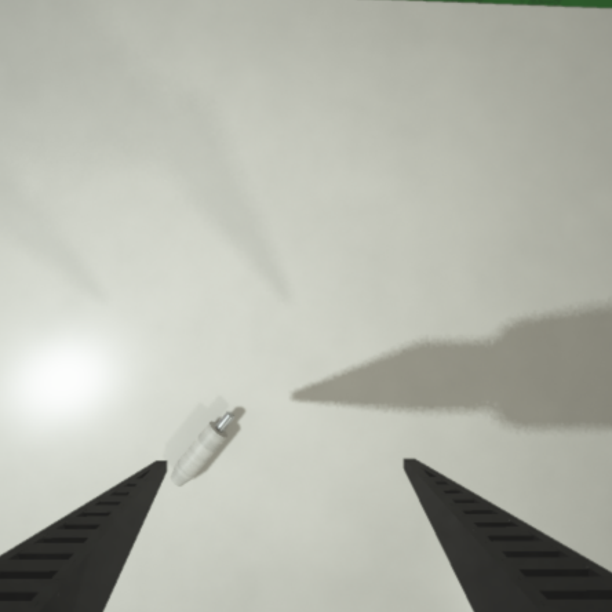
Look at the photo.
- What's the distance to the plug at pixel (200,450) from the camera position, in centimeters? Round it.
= 20
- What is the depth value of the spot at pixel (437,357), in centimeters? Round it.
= 22
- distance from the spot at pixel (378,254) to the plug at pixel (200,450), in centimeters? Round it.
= 14
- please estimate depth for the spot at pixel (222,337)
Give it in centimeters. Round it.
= 22
